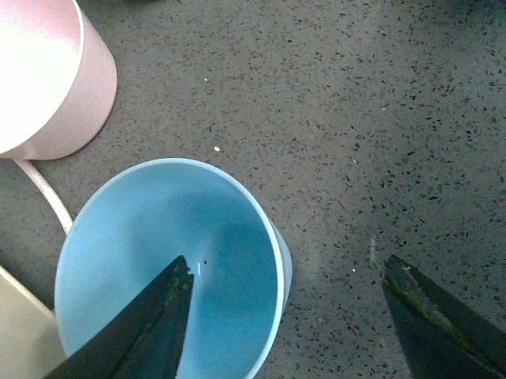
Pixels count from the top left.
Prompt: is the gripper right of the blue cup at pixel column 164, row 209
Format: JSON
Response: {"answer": true}

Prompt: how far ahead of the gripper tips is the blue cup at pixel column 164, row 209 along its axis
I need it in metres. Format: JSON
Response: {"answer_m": 0.040}

